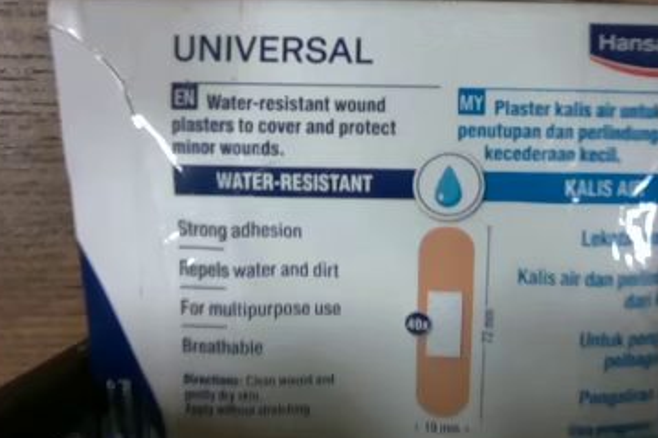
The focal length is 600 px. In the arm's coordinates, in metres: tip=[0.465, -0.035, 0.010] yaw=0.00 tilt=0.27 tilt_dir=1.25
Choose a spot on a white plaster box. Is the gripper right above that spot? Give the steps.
White plaster box: pixel (398, 239)
Where the gripper would land: (407, 362)
Offset right in the image ≈ -0.003 m
Offset up in the image ≈ 0.028 m
Image right, in the arm's axes = (cos(yaw), sin(yaw)) = (cos(0.00), sin(0.00)) = (1.000, 0.000)
Image up, in the arm's axes = (-sin(yaw), cos(yaw)) = (0.000, 1.000)
Move = offset right × image right + offset up × image up = -0.003 × (1.000, 0.000) + 0.028 × (0.000, 1.000) = (-0.003, 0.028) m
New position = tip + move = (0.465, -0.035) + (-0.003, 0.028) = (0.462, -0.007) m
Length of the move = √((-0.003)² + 0.028²) = 0.028 m
Lined up (within 0.02 m)? 0.028 ≥ 0.02, so no
